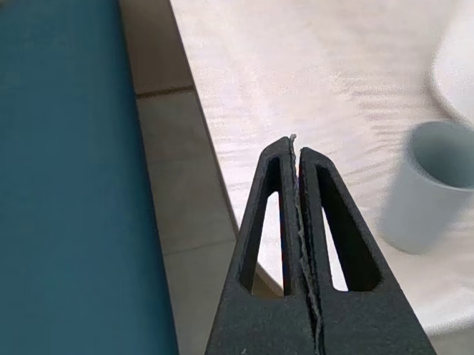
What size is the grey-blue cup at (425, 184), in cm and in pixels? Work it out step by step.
True span ≈ 12.8 cm
Edge pixels: (381, 234), (472, 131)
Apparent span = √((472 - 381)² + (234 - 131)²) = 137 px
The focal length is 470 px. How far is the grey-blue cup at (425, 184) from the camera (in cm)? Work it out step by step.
Distance = focal length × true span / apparent span = 470 × 12.8 / 137 = 43.9 cm
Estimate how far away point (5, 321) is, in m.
0.679
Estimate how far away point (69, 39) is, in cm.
110.5
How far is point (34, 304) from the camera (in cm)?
69.7
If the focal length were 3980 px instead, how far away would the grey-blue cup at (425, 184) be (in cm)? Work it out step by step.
Distance = focal length × true span / apparent span = 3980 × 12.8 / 137 = 371.9 cm
